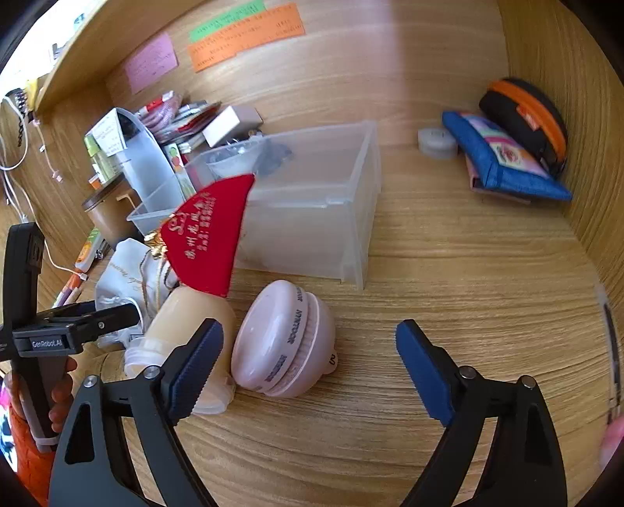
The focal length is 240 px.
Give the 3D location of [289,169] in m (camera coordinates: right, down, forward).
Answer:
(-0.023, -0.114, 0.293)

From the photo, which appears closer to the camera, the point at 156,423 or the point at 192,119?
the point at 156,423

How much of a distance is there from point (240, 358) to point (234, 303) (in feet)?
0.300

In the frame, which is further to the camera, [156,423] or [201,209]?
[201,209]

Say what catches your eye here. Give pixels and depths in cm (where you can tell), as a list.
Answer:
- small white tub [437, 142]: 27.7 cm
- pink round case [285, 343]: 10.2 cm
- black-orange case [527, 117]
- red pouch [211, 238]: 13.5 cm
- blue pouch [503, 156]: 16.1 cm

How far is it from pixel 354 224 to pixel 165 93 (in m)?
0.486

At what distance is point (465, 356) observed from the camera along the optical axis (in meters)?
0.117

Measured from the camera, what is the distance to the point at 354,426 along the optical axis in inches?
4.28

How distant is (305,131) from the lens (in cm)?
25.0

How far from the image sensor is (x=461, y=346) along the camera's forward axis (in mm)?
123

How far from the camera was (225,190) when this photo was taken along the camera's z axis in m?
0.139

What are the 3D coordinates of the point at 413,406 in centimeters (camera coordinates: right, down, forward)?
(5.9, 8.3, 10.7)

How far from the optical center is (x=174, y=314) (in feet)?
0.404

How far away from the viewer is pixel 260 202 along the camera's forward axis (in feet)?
0.472

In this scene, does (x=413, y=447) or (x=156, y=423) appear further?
(x=413, y=447)

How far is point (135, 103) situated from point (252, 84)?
0.973 feet

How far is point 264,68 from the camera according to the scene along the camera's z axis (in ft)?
0.966

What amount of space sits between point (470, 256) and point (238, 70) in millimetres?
424
